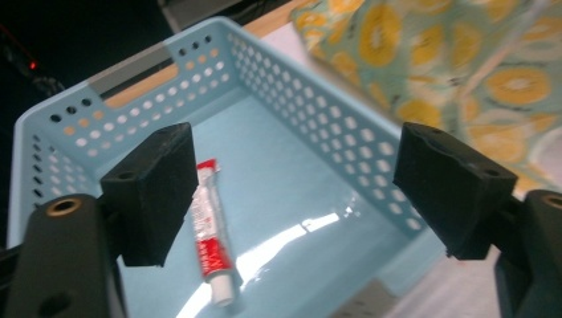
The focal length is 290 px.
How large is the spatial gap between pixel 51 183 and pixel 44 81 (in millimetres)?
1612

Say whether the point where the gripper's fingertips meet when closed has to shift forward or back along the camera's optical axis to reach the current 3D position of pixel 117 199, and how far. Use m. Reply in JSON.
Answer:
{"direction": "back", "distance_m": 0.036}

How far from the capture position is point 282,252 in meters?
0.21

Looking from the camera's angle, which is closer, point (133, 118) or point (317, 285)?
point (317, 285)

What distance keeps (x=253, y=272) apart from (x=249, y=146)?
0.392ft

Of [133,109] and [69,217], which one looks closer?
[69,217]

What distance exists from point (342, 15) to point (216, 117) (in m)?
0.21

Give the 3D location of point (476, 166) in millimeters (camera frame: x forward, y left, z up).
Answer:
(75, -51, -2)

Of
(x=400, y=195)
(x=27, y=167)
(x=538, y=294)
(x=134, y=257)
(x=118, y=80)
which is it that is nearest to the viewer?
(x=538, y=294)

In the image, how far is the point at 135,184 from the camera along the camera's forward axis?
70 millimetres

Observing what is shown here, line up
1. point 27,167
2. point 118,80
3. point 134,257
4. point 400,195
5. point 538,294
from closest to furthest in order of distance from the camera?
point 538,294, point 134,257, point 400,195, point 27,167, point 118,80

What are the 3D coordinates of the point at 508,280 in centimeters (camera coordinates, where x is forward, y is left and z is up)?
(7.0, -5.5, -2.9)

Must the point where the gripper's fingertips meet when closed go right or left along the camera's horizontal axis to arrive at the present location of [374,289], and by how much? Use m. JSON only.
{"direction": "right", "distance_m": 0.031}

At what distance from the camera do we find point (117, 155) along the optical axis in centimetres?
30.8

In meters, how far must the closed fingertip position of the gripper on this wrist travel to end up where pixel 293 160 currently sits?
0.15

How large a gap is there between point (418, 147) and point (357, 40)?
242mm

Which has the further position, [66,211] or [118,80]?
[118,80]

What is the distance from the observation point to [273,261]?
0.21 metres

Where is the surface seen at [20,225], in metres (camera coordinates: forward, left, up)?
(0.174, 0.159, -0.040)

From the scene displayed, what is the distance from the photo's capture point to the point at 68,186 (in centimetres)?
24.4

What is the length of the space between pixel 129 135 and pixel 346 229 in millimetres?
246

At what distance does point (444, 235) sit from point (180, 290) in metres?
0.19

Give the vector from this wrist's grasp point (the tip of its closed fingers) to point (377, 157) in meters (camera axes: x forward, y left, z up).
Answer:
(0.079, -0.057, -0.003)

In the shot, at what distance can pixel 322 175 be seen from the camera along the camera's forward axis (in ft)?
0.80

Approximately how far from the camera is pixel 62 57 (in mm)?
1541

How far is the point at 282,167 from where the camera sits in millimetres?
258

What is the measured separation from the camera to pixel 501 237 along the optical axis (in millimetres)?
72
